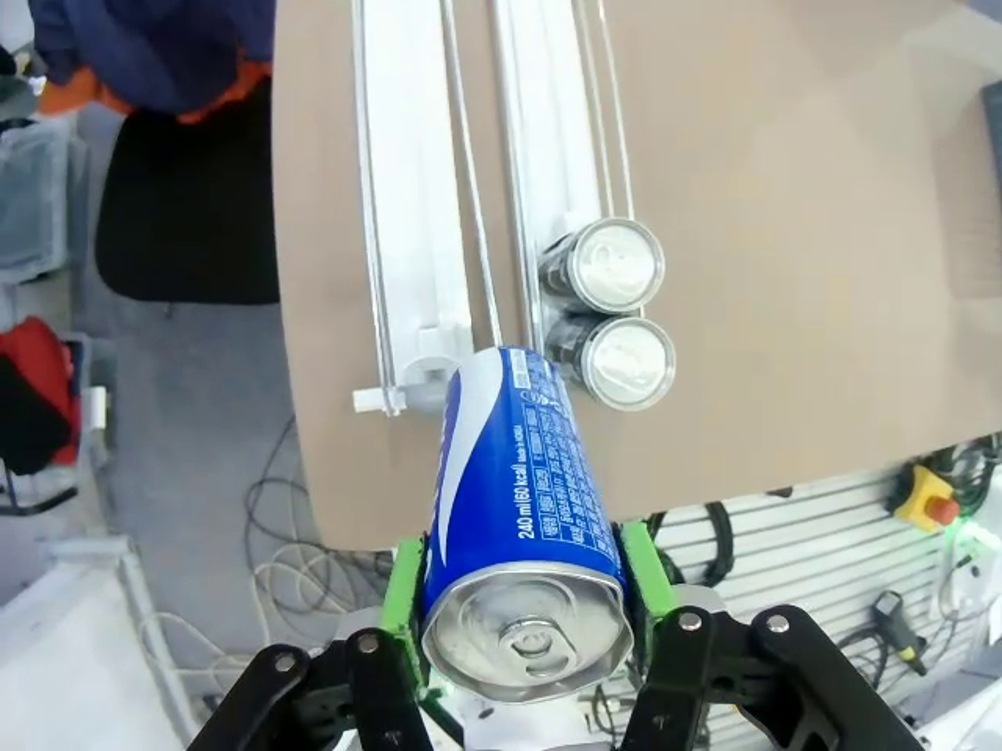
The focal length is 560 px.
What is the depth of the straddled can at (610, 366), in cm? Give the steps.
Real size: about 5.1 cm
Edge pixels: (609, 405), (612, 317)
Apparent size = sqrt((612 - 609)^2 + (405 - 317)^2) = 88 px
Distance from the camera = focal length * real size / apparent size = 560 * 5.1 / 88 = 32.5 cm
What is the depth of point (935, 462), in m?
0.67
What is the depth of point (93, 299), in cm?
122.5
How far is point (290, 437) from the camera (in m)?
1.34
